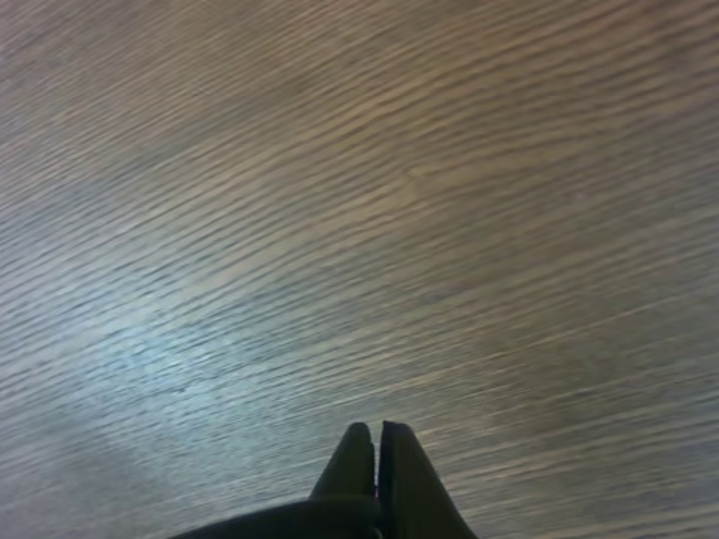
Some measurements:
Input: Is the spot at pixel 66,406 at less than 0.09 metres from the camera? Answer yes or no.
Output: no
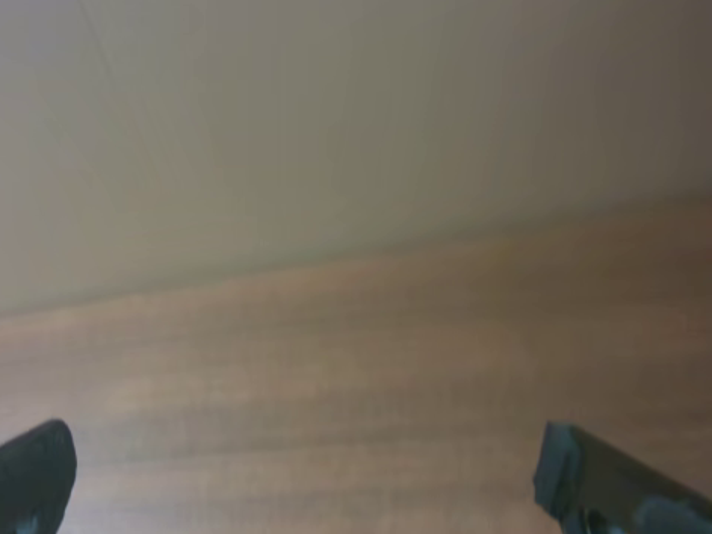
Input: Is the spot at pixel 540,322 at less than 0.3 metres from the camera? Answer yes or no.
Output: no
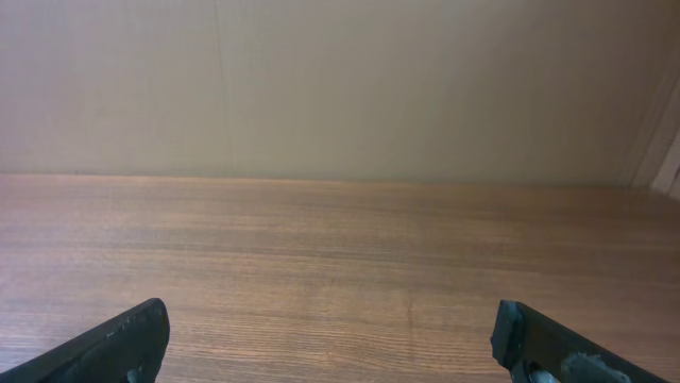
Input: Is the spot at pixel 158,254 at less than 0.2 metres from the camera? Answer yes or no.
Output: no
